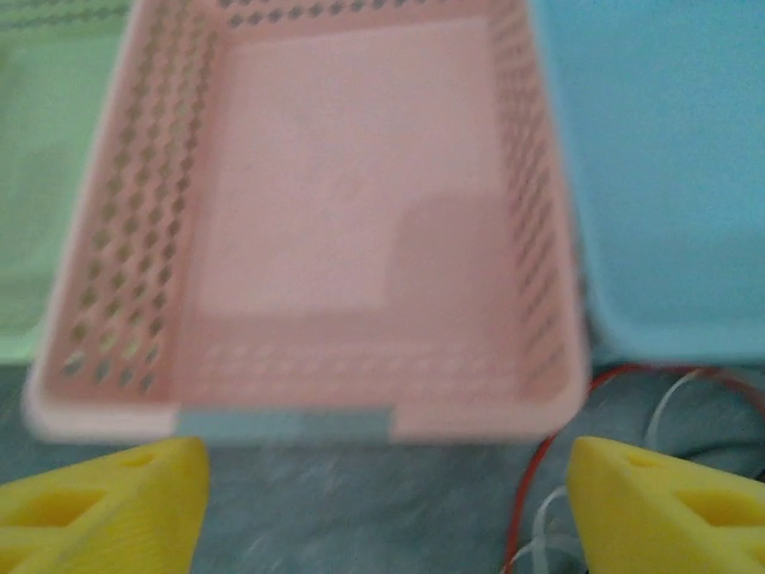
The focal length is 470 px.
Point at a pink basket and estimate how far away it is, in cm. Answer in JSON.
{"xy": [323, 226], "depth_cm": 28.1}
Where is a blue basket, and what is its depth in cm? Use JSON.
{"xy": [658, 80], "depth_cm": 28.1}
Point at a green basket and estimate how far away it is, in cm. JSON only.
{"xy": [60, 44], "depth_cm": 38.2}
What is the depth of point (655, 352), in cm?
15.7
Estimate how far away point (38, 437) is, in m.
0.27
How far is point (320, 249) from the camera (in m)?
0.28
